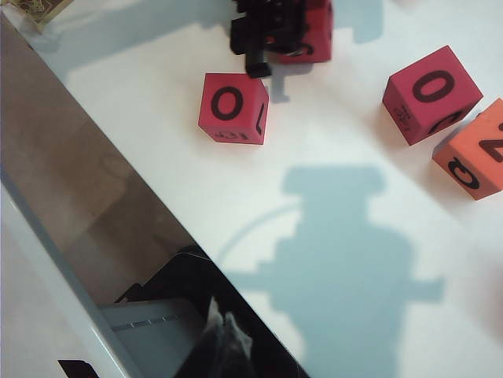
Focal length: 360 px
[request] Starting above the orange cube at pixel (470,157), does the gripper need to move right in the image to reach the pink O-topped cube at pixel (233,114)?
[reply] no
[request] Counting pixel columns from the left edge, does the pink O-topped cube at pixel (233,114) sit in a higher-numbered column than the orange cube at pixel (470,157)?
[reply] no
